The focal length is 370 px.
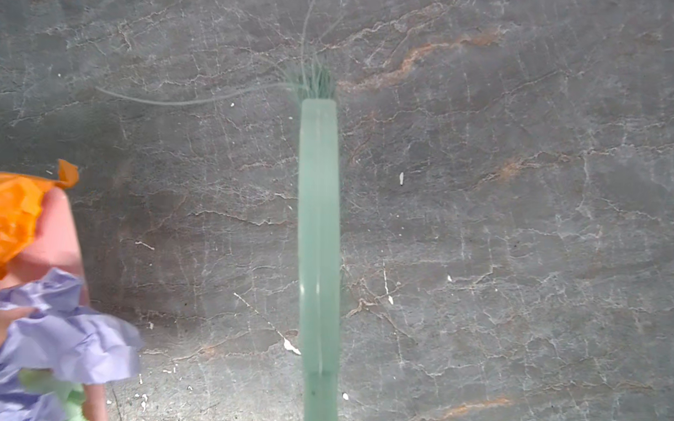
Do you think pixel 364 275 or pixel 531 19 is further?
pixel 531 19

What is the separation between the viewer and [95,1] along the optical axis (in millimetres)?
297

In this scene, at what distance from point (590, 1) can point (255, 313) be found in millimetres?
354

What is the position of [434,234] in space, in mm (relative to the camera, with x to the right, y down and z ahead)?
(75, 19, 293)

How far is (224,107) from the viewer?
294 millimetres

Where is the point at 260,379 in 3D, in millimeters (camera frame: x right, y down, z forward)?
(-60, 122, 272)

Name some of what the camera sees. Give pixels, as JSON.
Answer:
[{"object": "pale green brush", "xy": [319, 258]}]

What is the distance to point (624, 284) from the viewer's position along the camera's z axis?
0.298m

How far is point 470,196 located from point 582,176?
0.091m

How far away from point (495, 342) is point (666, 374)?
0.136 m

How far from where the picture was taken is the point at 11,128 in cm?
28.2

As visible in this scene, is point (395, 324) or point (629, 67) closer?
point (395, 324)

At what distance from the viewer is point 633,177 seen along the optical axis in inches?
12.14

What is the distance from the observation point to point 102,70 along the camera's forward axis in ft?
0.955

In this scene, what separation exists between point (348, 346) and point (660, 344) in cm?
24.4

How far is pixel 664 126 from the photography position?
31.5 centimetres

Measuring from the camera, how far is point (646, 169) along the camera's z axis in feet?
1.016

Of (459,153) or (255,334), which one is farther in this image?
(459,153)
